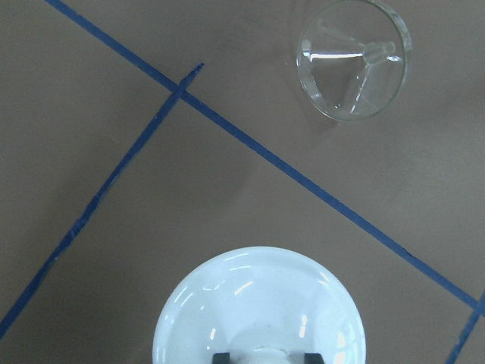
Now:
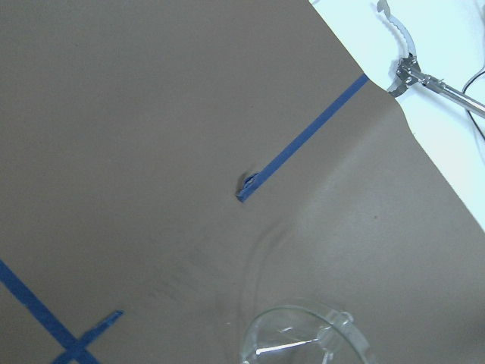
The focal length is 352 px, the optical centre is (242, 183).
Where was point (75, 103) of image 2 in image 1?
out of view
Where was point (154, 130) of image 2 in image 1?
out of view
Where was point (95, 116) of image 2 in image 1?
out of view
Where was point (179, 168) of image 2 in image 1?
out of view
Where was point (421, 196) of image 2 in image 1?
out of view
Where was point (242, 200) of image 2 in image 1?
out of view
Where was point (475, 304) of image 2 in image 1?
out of view
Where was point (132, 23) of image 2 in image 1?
out of view
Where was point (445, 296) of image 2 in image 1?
out of view
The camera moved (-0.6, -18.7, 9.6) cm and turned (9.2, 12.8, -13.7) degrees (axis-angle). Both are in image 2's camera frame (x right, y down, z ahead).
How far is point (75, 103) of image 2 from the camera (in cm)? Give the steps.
Match in image 1: out of view, so can't triangulate
Depth by eye ≈ 29.6 cm
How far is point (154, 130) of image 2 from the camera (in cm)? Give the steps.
Match in image 1: out of view, so can't triangulate
Depth by eye ≈ 31.6 cm
